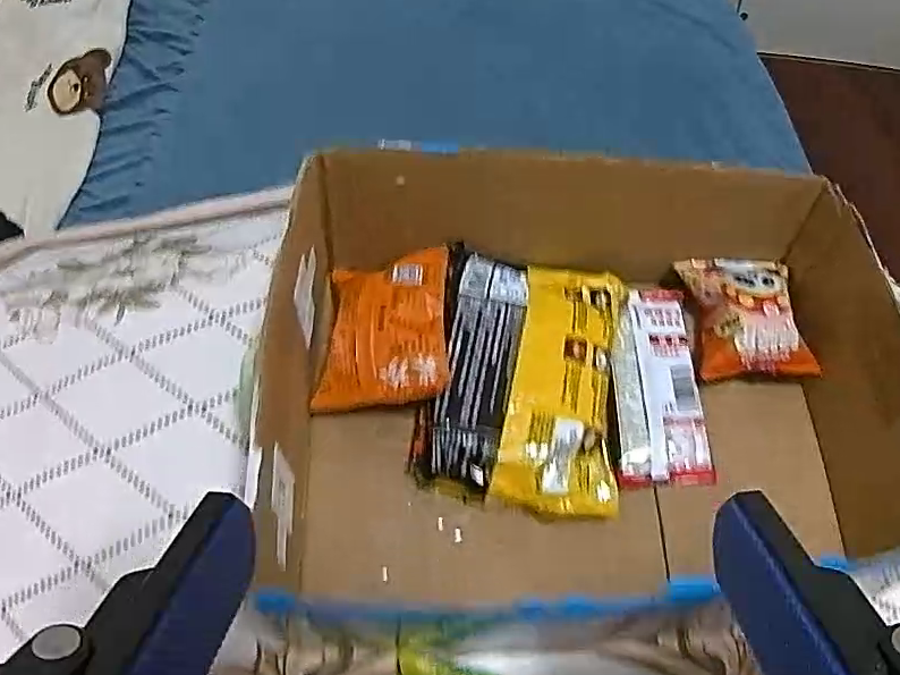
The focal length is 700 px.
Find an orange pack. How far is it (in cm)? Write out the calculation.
Location: (387, 334)
Opposite edges: (329, 330), (444, 330)
Apparent span = 444 - 329 = 115 px
Real span: about 6.3 cm
Depth = focal length * real span / apparent span = 700 * 6.3 / 115 = 38.3 cm
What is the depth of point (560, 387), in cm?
37.0
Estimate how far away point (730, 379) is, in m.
0.419
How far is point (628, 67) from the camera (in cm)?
108.2
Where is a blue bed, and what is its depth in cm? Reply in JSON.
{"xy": [455, 39], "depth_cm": 111.4}
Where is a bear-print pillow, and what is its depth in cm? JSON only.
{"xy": [22, 106], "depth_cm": 92.2}
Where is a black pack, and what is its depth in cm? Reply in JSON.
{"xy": [476, 379], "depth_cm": 36.9}
